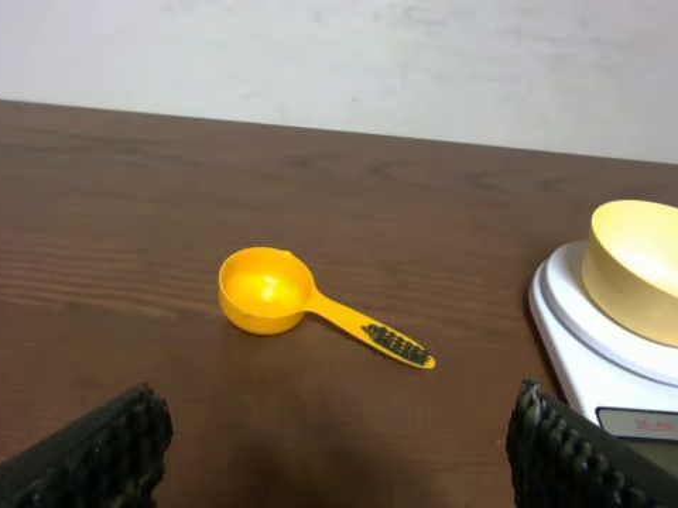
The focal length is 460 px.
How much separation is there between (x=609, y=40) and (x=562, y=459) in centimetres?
60.7

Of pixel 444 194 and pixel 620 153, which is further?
pixel 620 153

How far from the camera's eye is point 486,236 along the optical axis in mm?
439

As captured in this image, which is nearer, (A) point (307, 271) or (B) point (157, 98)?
(A) point (307, 271)

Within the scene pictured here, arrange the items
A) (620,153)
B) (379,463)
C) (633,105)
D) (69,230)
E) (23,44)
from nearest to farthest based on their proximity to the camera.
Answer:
(379,463), (69,230), (23,44), (633,105), (620,153)

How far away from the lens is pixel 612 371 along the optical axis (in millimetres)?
285

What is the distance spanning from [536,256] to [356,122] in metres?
0.291

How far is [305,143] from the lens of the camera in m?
0.564

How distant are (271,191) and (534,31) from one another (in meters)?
0.359

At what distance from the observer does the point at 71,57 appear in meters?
0.548

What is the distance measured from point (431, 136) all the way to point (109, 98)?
413 millimetres

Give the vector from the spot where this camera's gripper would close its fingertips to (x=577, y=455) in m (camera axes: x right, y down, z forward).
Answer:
(0.039, -0.001, -0.021)

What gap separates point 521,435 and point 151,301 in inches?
11.47

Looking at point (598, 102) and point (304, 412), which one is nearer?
point (304, 412)

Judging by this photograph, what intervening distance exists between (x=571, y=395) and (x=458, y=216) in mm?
223

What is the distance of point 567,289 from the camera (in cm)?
32.4

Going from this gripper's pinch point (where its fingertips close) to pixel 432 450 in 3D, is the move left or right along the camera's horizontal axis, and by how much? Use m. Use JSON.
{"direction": "right", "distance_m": 0.053}

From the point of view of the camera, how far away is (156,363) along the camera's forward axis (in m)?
0.289

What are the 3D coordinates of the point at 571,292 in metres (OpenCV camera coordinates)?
(0.164, 0.027, 0.321)

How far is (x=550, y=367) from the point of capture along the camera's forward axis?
0.315 metres

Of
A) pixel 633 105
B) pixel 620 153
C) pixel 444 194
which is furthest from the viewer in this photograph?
pixel 620 153

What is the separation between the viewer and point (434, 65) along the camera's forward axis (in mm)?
551

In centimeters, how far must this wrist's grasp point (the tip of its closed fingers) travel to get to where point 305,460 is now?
17.2

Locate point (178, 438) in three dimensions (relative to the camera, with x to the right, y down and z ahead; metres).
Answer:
(-0.088, 0.101, 0.251)

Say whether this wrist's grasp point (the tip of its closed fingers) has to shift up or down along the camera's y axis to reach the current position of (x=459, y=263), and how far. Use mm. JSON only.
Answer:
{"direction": "up", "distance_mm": 26}

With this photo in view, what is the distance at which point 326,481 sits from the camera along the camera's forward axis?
0.240m

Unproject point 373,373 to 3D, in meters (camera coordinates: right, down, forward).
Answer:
(0.023, 0.078, 0.299)
